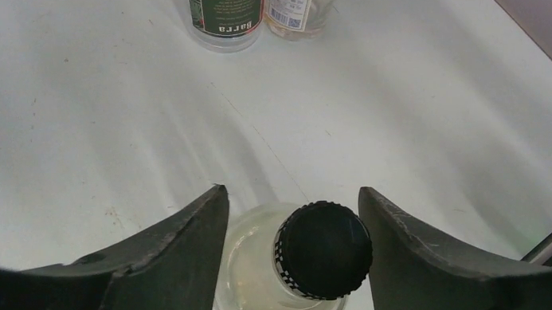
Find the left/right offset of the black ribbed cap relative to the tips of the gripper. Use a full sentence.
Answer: The off-center distance of the black ribbed cap from the gripper centerline is 10 millimetres right.
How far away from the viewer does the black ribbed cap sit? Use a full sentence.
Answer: From where the picture was taken, the black ribbed cap is about 98 millimetres away.
